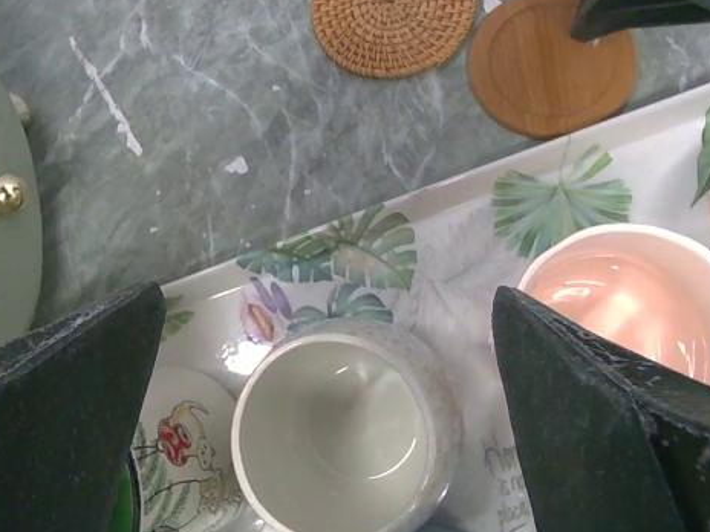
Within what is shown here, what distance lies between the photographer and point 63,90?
383mm

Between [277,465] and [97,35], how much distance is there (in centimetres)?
30.4

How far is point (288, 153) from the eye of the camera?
0.349m

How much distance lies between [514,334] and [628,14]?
0.229 metres

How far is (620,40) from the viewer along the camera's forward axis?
321 mm

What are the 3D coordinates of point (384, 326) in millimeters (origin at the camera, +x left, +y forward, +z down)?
(-13, 259, 25)

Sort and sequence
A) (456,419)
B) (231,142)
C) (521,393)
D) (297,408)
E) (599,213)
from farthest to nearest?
(231,142) → (599,213) → (297,408) → (456,419) → (521,393)

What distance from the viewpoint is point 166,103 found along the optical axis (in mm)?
369

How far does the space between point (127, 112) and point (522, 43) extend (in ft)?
0.800

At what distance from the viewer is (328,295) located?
326 mm

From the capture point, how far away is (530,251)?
31.1 centimetres

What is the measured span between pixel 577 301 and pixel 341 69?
0.614ft

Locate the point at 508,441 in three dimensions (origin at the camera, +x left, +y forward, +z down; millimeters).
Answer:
(-75, 296, 85)

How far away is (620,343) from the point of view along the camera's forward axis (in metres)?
0.291

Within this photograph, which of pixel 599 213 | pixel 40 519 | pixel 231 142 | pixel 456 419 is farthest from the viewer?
pixel 231 142

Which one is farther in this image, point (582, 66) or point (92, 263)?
point (92, 263)

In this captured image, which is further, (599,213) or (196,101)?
(196,101)

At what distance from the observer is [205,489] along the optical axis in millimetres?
258

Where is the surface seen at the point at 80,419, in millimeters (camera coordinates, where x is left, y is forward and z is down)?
(49, 107, 27)

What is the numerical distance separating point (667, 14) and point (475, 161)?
11.5 centimetres

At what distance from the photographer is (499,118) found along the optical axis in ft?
1.071

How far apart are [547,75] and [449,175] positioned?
0.077 m

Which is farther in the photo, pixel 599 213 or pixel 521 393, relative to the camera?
pixel 599 213
